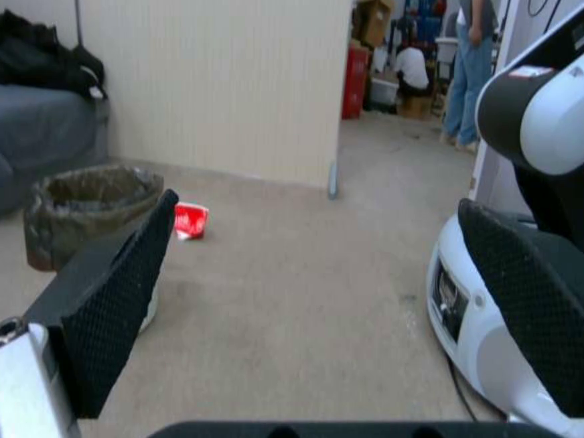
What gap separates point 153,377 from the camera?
668mm

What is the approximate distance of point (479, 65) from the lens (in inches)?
103.29

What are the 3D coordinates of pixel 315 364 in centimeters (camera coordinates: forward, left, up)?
(74.1, -5.4, -24.7)

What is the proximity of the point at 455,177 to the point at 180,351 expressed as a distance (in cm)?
201.1

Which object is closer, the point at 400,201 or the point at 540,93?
the point at 540,93

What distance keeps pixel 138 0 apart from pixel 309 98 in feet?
2.87

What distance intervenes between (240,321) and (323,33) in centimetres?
112.9

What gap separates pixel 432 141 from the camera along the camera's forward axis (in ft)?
10.27

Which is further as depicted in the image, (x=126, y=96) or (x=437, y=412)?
(x=126, y=96)

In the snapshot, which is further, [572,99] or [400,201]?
[400,201]

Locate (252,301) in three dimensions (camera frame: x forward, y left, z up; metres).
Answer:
(0.900, 0.107, -0.170)

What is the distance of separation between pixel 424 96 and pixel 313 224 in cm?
428.9

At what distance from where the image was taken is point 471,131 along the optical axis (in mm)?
2781

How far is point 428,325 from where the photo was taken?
0.89 metres

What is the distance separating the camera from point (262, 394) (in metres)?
0.66

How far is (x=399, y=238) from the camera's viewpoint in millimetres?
1323

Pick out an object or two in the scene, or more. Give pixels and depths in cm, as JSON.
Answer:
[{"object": "bin", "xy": [83, 207], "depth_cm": 62.4}, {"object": "packet", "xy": [191, 221], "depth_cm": 113.8}]

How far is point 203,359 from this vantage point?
721mm
